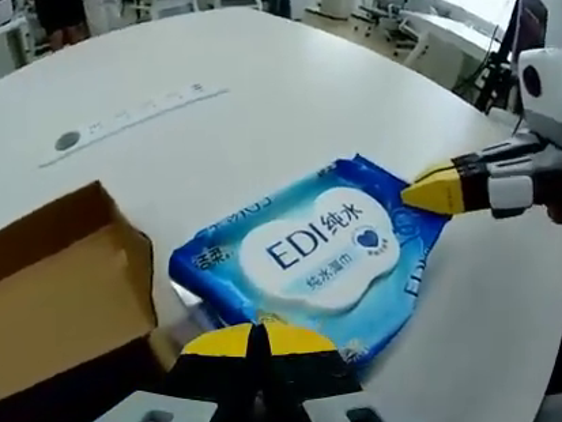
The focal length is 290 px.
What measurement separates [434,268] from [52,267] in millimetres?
337

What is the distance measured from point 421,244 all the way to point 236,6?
300.0cm

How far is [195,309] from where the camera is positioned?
7.72 inches

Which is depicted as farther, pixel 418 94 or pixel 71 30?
pixel 71 30

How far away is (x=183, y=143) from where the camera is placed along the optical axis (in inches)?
12.34

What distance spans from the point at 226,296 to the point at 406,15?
2251mm

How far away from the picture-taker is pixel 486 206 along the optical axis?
0.157 meters

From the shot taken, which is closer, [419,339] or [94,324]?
[94,324]

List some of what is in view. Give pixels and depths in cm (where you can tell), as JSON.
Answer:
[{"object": "open brown shoe box", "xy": [6, 328]}, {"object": "round white table", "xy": [251, 76], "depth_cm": 44.1}, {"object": "grey strip", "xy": [135, 117], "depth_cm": 34.2}, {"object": "blue wipes pack", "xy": [316, 253], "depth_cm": 16.2}]

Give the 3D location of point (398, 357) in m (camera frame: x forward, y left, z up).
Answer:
(0.185, -0.090, -0.111)

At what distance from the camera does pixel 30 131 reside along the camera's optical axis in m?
0.312

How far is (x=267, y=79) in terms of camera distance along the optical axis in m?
0.437

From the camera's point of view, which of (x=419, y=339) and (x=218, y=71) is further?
(x=218, y=71)

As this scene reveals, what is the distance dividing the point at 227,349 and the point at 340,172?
0.162 metres

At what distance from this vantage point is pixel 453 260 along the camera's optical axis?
245 millimetres

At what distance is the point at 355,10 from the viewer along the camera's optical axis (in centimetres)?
383.6

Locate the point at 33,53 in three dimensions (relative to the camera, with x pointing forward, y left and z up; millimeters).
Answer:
(1614, 2290, 1448)

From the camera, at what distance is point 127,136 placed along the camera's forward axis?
31.5 cm
